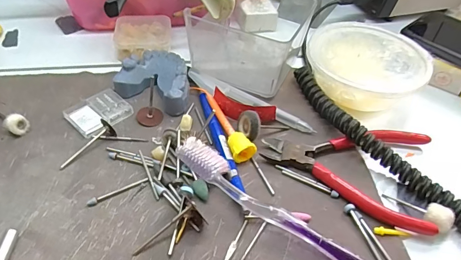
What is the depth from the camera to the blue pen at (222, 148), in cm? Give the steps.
Edges: (203, 92), (235, 186)
Real size parallel to the image plane ≈ 7.7 cm
Size in pixels = √((235 − 203)² + (186 − 92)²) = 99 px
Focal length ≈ 370 px
Distance from the camera = focal length × real size ÷ size in pixels = 370 × 7.7 ÷ 99 = 28.8 cm
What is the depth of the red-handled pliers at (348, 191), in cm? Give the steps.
Edges: (262, 140), (430, 140)
Real size parallel to the image plane ≈ 12.7 cm
Size in pixels = 430 − 262 = 168 px
Distance from the camera = focal length × real size ÷ size in pixels = 370 × 12.7 ÷ 168 = 28.0 cm
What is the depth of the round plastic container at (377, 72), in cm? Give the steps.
Edges: (307, 61), (433, 61)
Real size parallel to the image plane ≈ 11.4 cm
Size in pixels = 433 − 307 = 126 px
Distance from the camera = focal length × real size ÷ size in pixels = 370 × 11.4 ÷ 126 = 33.5 cm
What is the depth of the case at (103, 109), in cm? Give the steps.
Edges: (73, 127), (125, 100)
Real size parallel to the image plane ≈ 4.8 cm
Size in pixels = √((125 − 73)² + (127 − 100)²) = 59 px
Distance from the camera = focal length × real size ÷ size in pixels = 370 × 4.8 ÷ 59 = 30.1 cm
